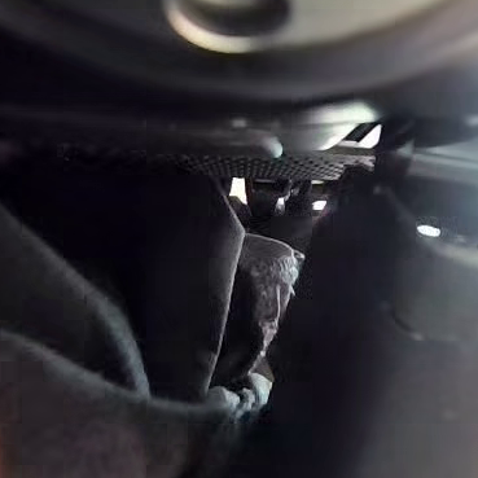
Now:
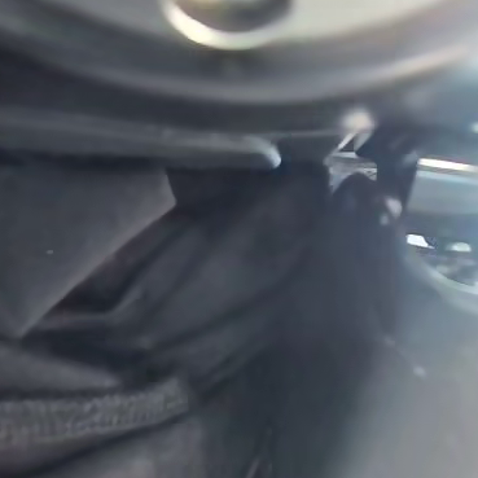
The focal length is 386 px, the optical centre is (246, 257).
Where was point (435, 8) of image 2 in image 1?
moved
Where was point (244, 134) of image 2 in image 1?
moved
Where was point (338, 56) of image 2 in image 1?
moved
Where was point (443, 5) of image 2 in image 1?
moved
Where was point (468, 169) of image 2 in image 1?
moved
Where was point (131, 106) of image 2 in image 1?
moved
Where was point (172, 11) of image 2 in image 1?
moved
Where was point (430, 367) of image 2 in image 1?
moved
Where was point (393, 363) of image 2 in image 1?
moved
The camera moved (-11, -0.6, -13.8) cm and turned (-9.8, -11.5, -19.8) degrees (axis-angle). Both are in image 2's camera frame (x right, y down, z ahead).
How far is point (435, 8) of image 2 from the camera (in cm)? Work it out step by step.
In image 1: it moved, so can't triangulate
Depth by eye ≈ 4.3 cm
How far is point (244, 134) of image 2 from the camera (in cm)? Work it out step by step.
In image 1: it moved, so can't triangulate
Depth by eye ≈ 5.3 cm
